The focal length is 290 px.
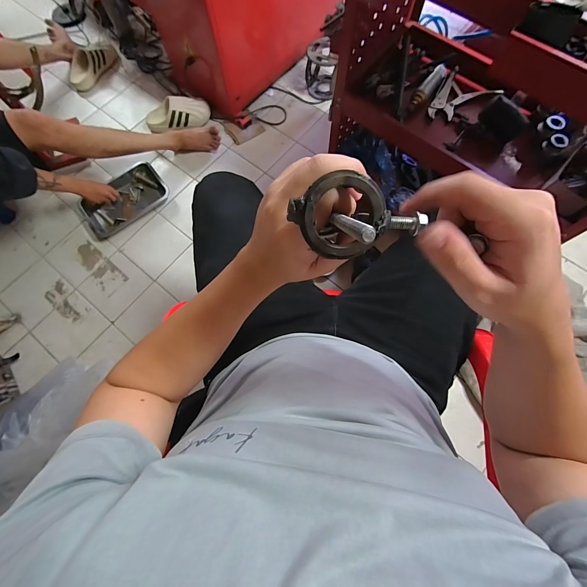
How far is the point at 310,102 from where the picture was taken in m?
1.24

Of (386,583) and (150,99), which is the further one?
(150,99)

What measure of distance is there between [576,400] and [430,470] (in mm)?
141

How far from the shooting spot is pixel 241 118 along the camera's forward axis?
3.944 feet

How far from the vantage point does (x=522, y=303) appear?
6.99 inches

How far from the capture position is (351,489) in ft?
0.60

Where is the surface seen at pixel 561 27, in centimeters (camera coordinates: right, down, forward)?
(36.3, -36.0, 39.9)

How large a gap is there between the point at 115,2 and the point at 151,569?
1.84m

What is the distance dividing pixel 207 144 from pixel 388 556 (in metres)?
1.28

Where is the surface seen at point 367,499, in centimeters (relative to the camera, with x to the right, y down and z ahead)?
(4.5, 12.6, 17.9)

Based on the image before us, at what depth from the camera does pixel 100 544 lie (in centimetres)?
15.5

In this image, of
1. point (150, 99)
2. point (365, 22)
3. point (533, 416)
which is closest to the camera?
point (533, 416)

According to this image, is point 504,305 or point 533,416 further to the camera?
point 533,416

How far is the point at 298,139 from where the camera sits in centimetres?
118.0

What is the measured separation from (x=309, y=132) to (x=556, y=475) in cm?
124.2

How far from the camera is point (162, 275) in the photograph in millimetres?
1046

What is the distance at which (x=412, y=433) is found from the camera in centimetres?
28.2

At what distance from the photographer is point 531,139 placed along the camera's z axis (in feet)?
2.33

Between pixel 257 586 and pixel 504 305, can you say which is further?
pixel 504 305

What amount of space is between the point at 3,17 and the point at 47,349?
1.70m

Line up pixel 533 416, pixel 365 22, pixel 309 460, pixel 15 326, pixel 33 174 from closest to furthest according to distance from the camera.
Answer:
pixel 309 460 < pixel 533 416 < pixel 365 22 < pixel 33 174 < pixel 15 326

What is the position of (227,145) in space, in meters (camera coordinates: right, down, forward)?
(-0.268, -0.603, 1.195)

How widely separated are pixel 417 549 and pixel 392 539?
1.5cm
